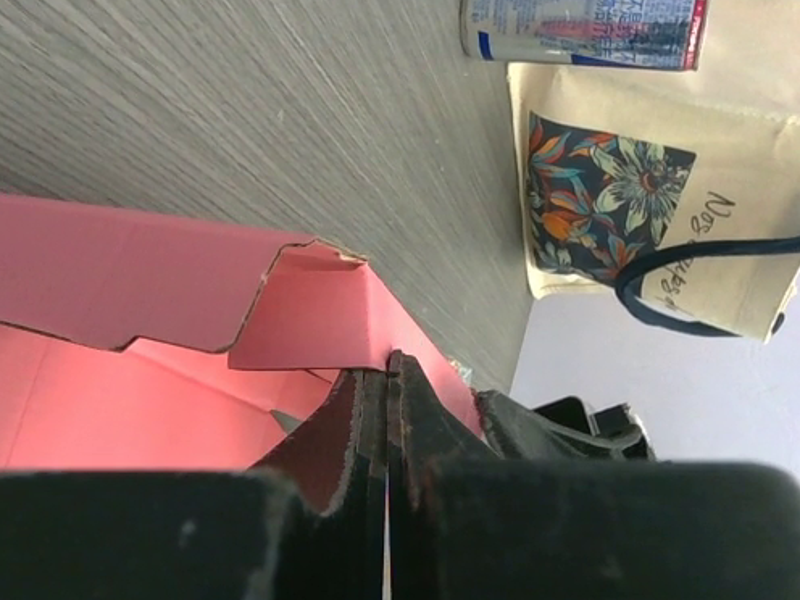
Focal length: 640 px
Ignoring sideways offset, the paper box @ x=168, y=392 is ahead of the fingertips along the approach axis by 20 millimeters.
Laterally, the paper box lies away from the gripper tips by 67 millimeters left.
